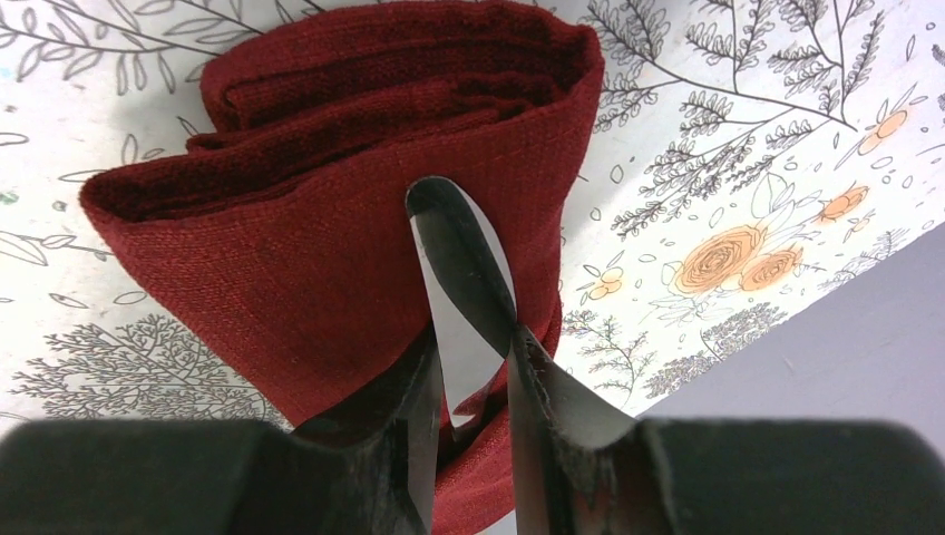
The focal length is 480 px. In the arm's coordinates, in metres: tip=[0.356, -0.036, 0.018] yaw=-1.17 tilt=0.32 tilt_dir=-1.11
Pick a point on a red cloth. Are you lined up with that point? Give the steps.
Red cloth: pixel (388, 94)
Where the gripper would land: (474, 332)
Offset right in the image ≈ -0.014 m
Offset up in the image ≈ 0.079 m
Image right, in the arm's axes = (cos(yaw), sin(yaw)) = (cos(-1.17), sin(-1.17)) = (0.390, -0.921)
Image up, in the arm's axes = (-sin(yaw), cos(yaw)) = (0.921, 0.390)
Move = offset right × image right + offset up × image up = -0.014 × (0.390, -0.921) + 0.079 × (0.921, 0.390) = (0.067, 0.044) m
New position = tip + move = (0.356, -0.036) + (0.067, 0.044) = (0.423, 0.008) m
Length of the move = √(0.067² + 0.044²) = 0.080 m
Lined up (within 0.02 m)? 0.080 ≥ 0.02, so no
